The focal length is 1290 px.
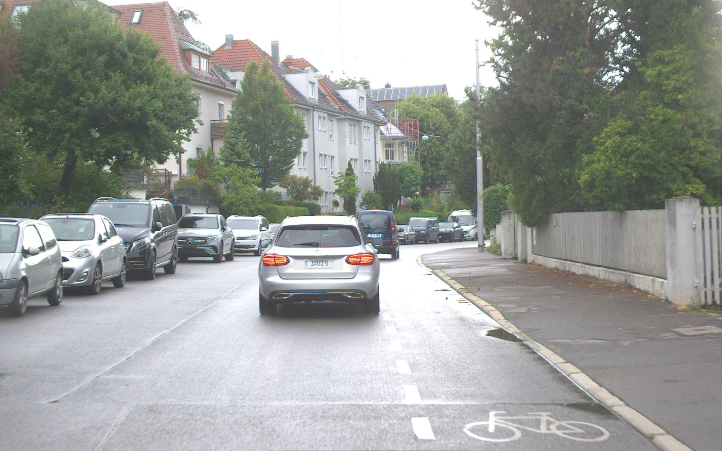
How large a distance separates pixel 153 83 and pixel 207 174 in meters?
28.5

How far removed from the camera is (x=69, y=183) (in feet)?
166

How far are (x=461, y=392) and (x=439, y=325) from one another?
6491mm

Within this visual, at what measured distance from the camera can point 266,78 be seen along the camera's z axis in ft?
261

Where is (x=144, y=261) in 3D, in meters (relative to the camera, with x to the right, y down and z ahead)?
(-4.87, 0.92, 29.37)

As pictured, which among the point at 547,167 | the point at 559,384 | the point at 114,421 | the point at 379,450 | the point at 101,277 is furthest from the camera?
the point at 547,167

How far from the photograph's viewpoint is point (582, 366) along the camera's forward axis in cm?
1277

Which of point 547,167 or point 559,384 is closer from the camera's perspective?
point 559,384

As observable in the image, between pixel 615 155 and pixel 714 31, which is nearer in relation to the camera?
pixel 615 155

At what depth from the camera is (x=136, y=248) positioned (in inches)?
1153

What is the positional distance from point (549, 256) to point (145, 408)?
22.4m

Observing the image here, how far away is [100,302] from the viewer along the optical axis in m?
22.4

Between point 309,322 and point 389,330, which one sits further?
point 309,322

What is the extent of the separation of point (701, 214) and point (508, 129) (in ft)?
30.6

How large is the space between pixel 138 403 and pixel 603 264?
50.4 feet

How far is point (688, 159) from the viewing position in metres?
20.7

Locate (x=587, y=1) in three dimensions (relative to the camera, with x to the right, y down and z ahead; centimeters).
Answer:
(403, -383, 2267)

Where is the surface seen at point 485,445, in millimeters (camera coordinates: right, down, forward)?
(855, 1507, 8675)

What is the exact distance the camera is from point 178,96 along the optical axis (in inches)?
1768

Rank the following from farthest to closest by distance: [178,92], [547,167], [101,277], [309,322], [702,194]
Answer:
[178,92]
[547,167]
[101,277]
[702,194]
[309,322]

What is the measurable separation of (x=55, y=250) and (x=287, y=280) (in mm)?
4848

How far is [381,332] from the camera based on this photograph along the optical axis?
57.3 feet

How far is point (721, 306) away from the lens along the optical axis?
57.6ft
